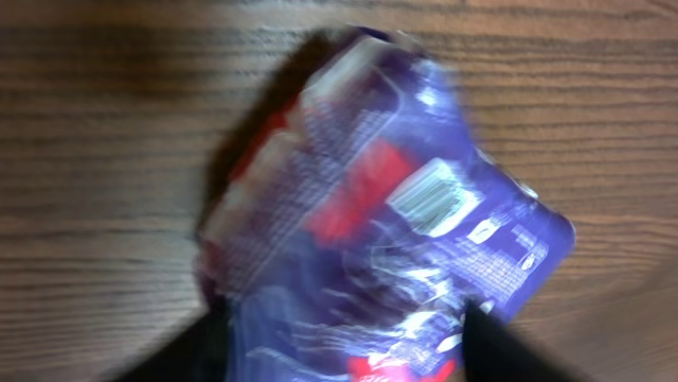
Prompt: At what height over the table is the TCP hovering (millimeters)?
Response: I'd estimate 70 millimetres.

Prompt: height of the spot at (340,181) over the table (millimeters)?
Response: It's 55 millimetres up.

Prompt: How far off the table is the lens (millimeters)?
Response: It's 137 millimetres up.

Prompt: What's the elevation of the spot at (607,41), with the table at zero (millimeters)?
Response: Its height is 0 millimetres.

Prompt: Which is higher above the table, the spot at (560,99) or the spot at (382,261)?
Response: It's the spot at (382,261).

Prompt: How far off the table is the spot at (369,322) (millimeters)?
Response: Its height is 63 millimetres.

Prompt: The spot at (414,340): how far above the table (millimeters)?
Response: Its height is 62 millimetres.

